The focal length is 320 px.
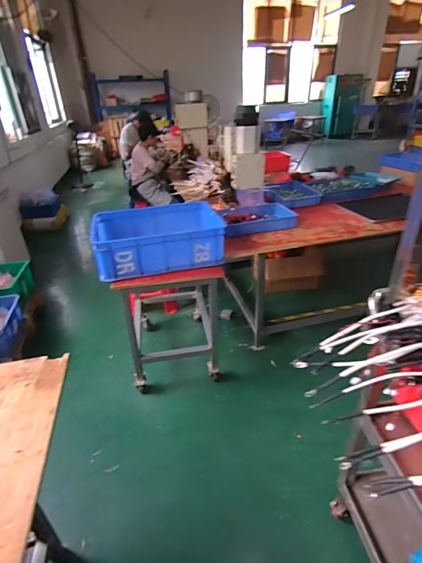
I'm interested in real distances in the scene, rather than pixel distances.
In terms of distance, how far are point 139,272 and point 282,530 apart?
113.1 cm

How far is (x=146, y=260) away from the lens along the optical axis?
1398 millimetres

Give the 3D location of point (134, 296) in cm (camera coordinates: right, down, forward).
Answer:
(-49.1, 9.3, 207.5)

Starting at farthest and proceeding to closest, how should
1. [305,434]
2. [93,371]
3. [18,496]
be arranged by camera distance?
[93,371] → [305,434] → [18,496]

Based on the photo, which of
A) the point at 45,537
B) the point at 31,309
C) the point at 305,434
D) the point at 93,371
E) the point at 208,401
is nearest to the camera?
the point at 45,537

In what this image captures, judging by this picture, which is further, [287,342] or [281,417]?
[287,342]

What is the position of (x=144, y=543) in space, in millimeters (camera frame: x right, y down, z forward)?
(-242, 952, 1181)

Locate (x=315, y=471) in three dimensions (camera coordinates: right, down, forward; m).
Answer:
(0.439, 0.799, 1.364)

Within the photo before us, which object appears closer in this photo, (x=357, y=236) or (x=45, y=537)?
(x=45, y=537)

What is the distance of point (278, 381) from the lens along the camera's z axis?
177.7 centimetres

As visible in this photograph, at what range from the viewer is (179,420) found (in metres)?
1.60

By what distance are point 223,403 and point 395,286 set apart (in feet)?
3.79

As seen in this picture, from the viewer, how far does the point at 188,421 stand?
5.265 feet

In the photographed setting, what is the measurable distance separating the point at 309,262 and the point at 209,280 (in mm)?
1078

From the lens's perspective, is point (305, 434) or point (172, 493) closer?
point (172, 493)

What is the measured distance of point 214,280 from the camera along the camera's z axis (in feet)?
4.99

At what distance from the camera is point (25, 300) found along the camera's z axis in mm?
2105

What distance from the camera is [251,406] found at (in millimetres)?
1650

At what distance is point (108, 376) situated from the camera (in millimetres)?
1899

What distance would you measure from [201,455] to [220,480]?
0.14m

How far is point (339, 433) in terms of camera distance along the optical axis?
1471mm

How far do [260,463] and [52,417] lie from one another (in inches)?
38.49

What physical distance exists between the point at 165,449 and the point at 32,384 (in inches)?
31.15
